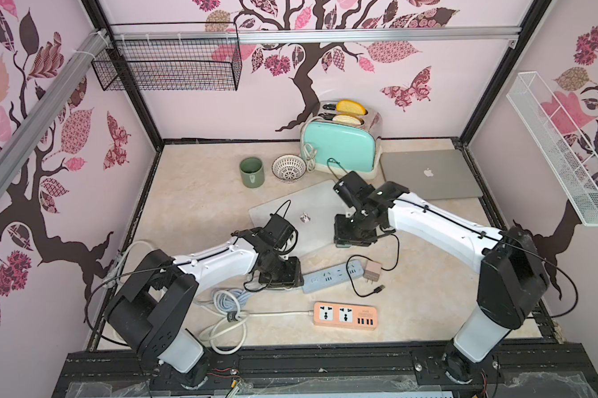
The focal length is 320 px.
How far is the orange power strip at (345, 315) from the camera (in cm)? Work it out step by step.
Opposite edges: (313, 312), (377, 318)
Physical size ≈ 16.2 cm
Apparent size = √((377 - 313)² + (318 - 312)²) = 64 px
Depth = focal length · physical size / apparent size = 320 · 16.2 / 64 = 81.0 cm
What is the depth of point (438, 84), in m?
1.108
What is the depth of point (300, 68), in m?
1.052
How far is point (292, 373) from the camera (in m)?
0.755
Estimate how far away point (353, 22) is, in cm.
93.5
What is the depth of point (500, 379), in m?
0.732
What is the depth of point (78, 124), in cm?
83.1
